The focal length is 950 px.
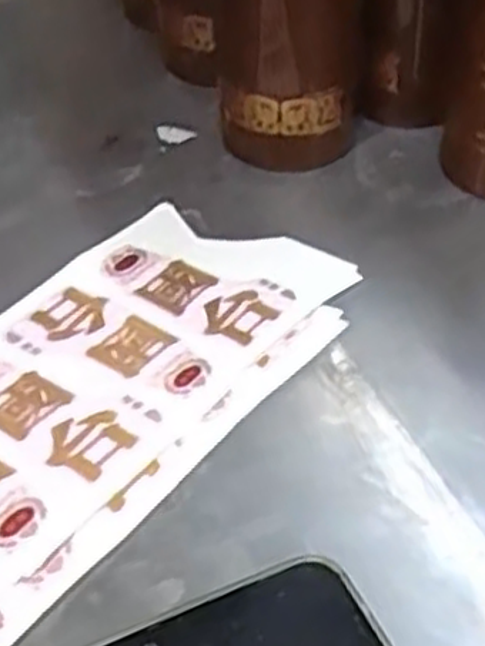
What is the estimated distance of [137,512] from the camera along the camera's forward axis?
373 millimetres

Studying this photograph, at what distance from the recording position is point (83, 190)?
535 millimetres

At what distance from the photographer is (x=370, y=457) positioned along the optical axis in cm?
39.1

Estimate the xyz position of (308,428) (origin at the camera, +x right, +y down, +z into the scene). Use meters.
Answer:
(0.028, 0.045, 0.403)

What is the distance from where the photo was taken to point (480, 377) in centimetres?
42.7

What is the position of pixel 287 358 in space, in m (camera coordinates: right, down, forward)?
(0.020, 0.016, 0.434)

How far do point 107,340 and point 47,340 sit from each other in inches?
1.07

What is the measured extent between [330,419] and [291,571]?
84 millimetres

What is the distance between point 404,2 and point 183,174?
6.16 inches

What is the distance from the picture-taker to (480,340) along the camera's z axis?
445 millimetres

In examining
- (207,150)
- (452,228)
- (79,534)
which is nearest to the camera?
(79,534)

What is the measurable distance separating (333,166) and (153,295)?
5.89 inches

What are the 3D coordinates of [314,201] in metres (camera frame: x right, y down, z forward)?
(0.040, -0.067, 0.529)

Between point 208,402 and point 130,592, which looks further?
point 208,402

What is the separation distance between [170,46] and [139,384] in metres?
0.289

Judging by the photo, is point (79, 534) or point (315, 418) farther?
point (315, 418)

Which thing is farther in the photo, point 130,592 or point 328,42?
point 328,42

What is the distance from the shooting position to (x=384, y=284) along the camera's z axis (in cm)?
47.8

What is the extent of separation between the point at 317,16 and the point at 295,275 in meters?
0.144

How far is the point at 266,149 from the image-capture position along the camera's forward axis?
1.768 feet

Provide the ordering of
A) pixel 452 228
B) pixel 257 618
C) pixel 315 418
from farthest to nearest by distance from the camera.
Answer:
pixel 452 228 → pixel 315 418 → pixel 257 618

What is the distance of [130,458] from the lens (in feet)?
1.263

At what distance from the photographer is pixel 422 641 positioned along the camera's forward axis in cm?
32.8
